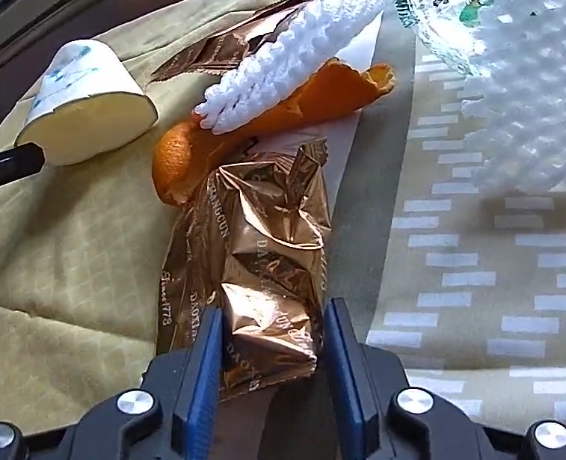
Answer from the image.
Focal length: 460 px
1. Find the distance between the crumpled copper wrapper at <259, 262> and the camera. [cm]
The camera is 13.0 centimeters from the crumpled copper wrapper at <259, 262>.
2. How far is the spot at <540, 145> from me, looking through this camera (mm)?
The camera is 123 millimeters from the spot at <540, 145>.
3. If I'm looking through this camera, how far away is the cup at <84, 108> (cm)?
23.2 centimeters from the camera.
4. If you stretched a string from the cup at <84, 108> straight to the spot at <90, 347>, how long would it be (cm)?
It comes to 13.4 centimeters.
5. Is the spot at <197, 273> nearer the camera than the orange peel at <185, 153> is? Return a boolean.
True
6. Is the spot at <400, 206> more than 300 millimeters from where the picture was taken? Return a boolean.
False
